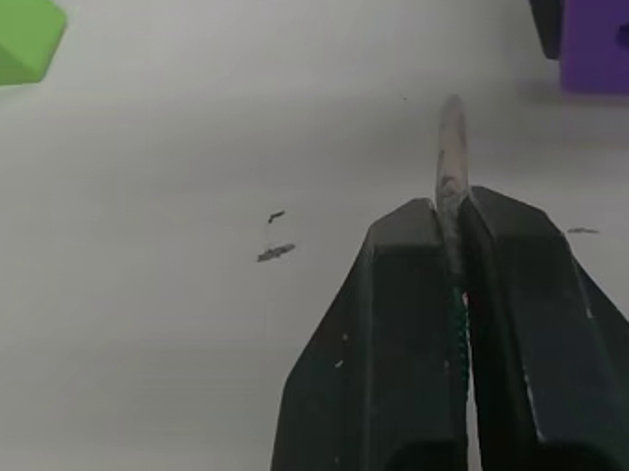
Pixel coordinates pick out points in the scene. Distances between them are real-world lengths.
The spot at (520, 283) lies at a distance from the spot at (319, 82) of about 126 millimeters.
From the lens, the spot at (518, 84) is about 177 millimeters away.
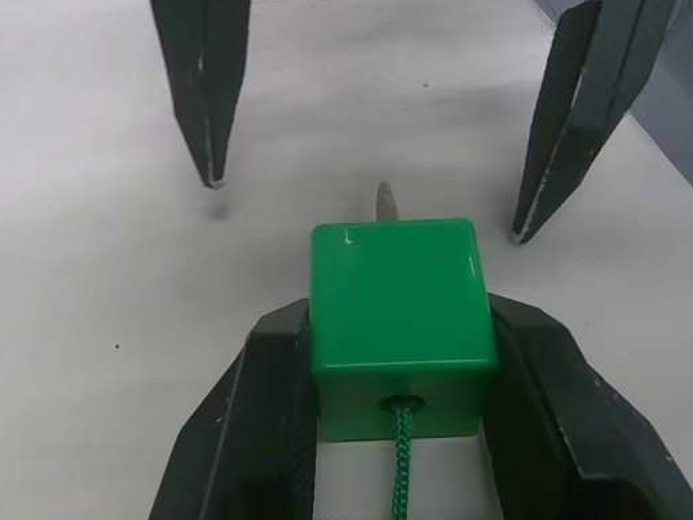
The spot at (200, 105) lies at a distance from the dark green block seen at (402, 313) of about 66 millimeters.
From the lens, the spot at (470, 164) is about 142 millimeters away.
